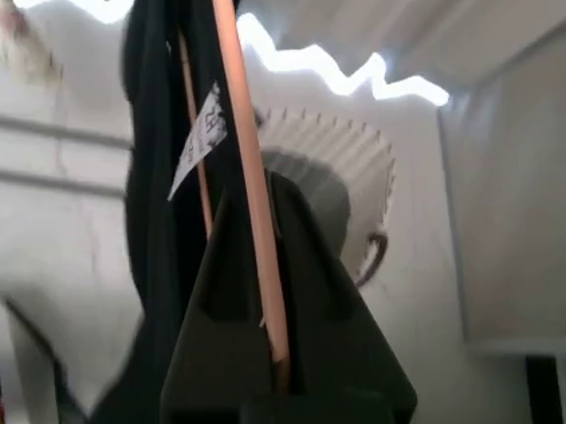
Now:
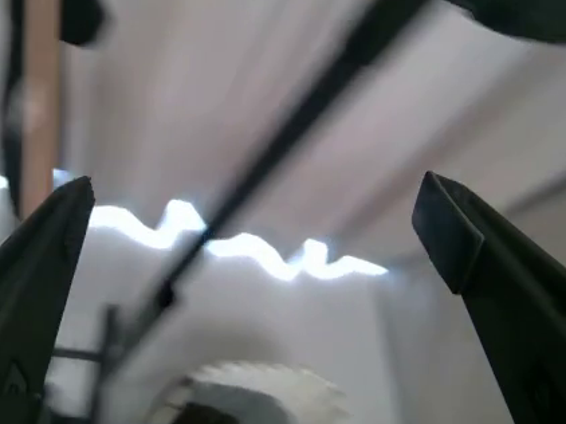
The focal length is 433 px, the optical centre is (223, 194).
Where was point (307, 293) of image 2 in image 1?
[365, 108]
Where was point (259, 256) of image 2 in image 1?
[321, 70]
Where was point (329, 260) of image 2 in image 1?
[387, 79]
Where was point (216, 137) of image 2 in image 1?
out of view
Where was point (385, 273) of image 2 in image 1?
[448, 98]
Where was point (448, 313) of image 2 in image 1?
[509, 122]
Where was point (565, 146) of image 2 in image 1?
out of view
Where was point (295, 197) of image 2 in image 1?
out of view
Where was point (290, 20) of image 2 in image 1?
out of view
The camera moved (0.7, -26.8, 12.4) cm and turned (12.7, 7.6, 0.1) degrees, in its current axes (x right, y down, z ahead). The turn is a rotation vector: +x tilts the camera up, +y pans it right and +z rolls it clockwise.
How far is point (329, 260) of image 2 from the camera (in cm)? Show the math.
Match in image 1: (387, 79)
Lens distortion: small
With the camera's turn undone = (387, 79) rotated by (-12.7, -7.6, -0.1) degrees = (320, 180)
Shift in y = 180 - 260 = -80 px
Pixels from centre = 180 - 194 = -14 px
Depth = (focal length · move down - pixels from centre · move ahead) / shift = (433 · (-26.8) - (-14) · 12.4) / (-80) = (-11604.4 - (-173.6)) / (-80) = -11430.8 / (-80) = 142.9 cm
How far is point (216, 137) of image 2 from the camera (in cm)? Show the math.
Match in image 1: out of view, so can't triangulate
Estimated depth ≈ 96.1 cm
